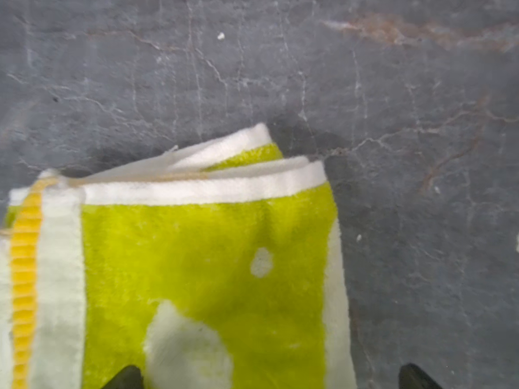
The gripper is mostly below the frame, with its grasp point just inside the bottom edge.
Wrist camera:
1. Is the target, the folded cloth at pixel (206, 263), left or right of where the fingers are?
left
